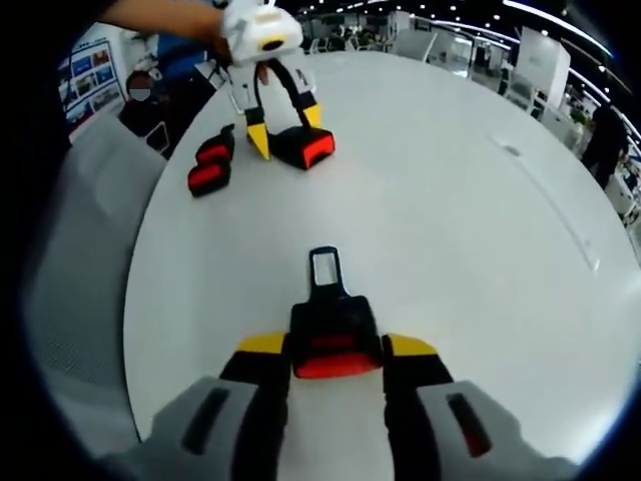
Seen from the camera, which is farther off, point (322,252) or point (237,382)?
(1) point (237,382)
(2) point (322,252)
2
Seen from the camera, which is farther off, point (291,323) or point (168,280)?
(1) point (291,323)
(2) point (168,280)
2
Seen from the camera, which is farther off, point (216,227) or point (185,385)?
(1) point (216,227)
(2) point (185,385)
1
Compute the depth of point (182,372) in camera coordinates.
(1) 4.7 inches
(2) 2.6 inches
1
